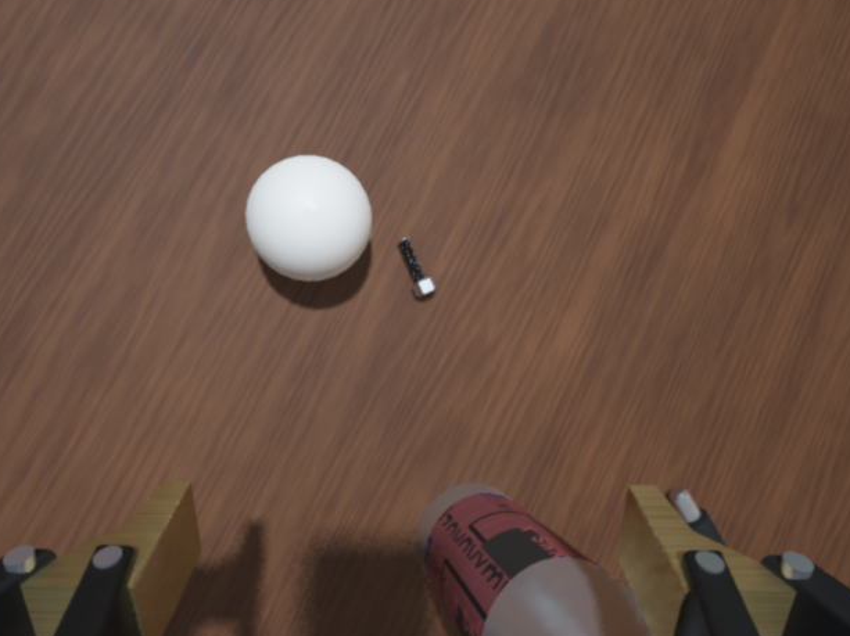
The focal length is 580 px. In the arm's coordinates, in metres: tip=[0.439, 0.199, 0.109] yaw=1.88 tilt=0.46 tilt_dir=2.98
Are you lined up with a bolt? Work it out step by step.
Bolt: pixel (422, 281)
Going straight down, the gripper lands at: (353, 433)
Offset right in the picture ≈ 0.025 m
Offset up in the picture ≈ 0.059 m
Picture right, in the arm's axes = (cos(yaw), sin(yaw)) = (cos(1.88), sin(1.88)) = (-0.304, 0.953)
Picture up, in the arm's axes = (-sin(yaw), cos(yaw)) = (-0.953, -0.304)
Move = offset right * picture right + offset up * picture up = 0.025 * (-0.304, 0.953) + 0.059 * (-0.953, -0.304) = (-0.064, 0.006) m
New position = tip + move = (0.439, 0.199) + (-0.064, 0.006) = (0.375, 0.205) m
Length of the move = sqrt((-0.064)^2 + 0.006^2) = 0.064 m
Lined up (within 0.02 m)? 0.064 >= 0.02, so no
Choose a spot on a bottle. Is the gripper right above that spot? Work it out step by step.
Bottle: pixel (530, 596)
Going straight down, the gripper lands at: (353, 433)
Offset right in the picture ≈ 0.035 m
Offset up in the picture ≈ -0.026 m
Picture right, in the arm's axes = (cos(yaw), sin(yaw)) = (cos(1.88), sin(1.88)) = (-0.304, 0.953)
Picture up, in the arm's axes = (-sin(yaw), cos(yaw)) = (-0.953, -0.304)
Move = offset right * picture right + offset up * picture up = 0.035 * (-0.304, 0.953) + (-0.026) * (-0.953, -0.304) = (0.014, 0.041) m
New position = tip + move = (0.439, 0.199) + (0.014, 0.041) = (0.453, 0.240) m
Length of the move = sqrt(0.014^2 + 0.041^2) = 0.043 m
Lined up (within 0.02 m)? 0.043 >= 0.02, so no
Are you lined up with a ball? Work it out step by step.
Ball: pixel (308, 218)
Going straight down, the gripper lands at: (353, 433)
Offset right in the picture ≈ -0.020 m
Offset up in the picture ≈ 0.075 m
Picture right, in the arm's axes = (cos(yaw), sin(yaw)) = (cos(1.88), sin(1.88)) = (-0.304, 0.953)
Picture up, in the arm's axes = (-sin(yaw), cos(yaw)) = (-0.953, -0.304)
Move = offset right * picture right + offset up * picture up = -0.020 * (-0.304, 0.953) + 0.075 * (-0.953, -0.304) = (-0.065, -0.042) m
New position = tip + move = (0.439, 0.199) + (-0.065, -0.042) = (0.374, 0.157) m
Length of the move = sqrt((-0.065)^2 + (-0.042)^2) = 0.077 m
Lined up (within 0.02 m)? 0.077 >= 0.02, so no
